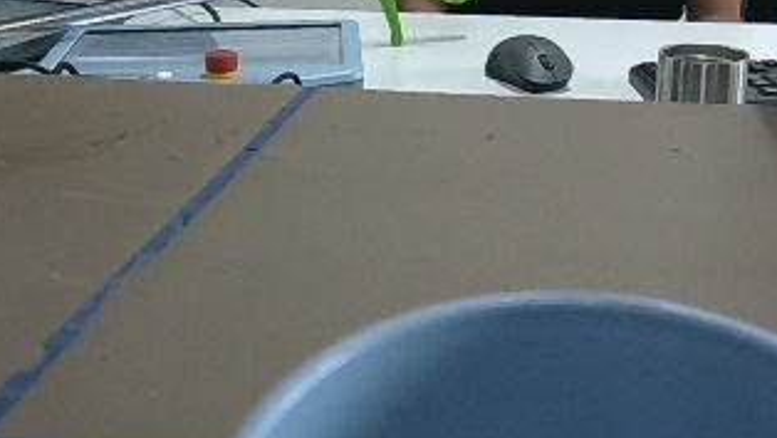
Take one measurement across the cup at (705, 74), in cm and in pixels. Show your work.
True span: about 5.6 cm
Opposite edges: (656, 74), (746, 74)
Span in pixels = 746 - 656 = 90 px
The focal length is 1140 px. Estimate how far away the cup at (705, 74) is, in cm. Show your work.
Distance from the camera = focal length * true span / span in pixels = 1140 * 5.6 / 90 = 70.9 cm
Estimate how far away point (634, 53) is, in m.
1.218
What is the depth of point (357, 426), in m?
0.149
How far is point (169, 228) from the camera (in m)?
0.506
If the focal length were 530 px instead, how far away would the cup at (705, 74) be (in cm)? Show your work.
Distance from the camera = focal length * true span / span in pixels = 530 * 5.6 / 90 = 33.0 cm
